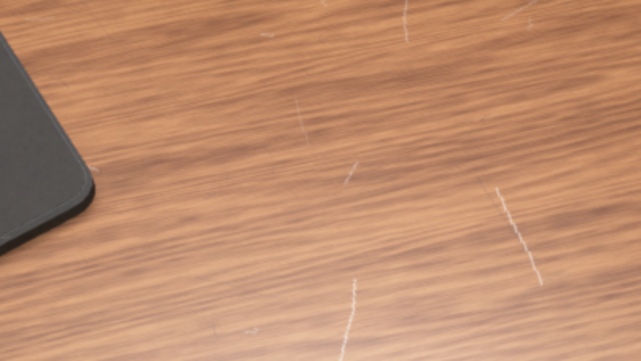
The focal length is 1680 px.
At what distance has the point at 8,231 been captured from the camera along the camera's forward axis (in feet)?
1.714

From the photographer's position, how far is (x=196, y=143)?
1.788 ft

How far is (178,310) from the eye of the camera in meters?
0.509

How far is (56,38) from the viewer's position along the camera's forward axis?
577mm
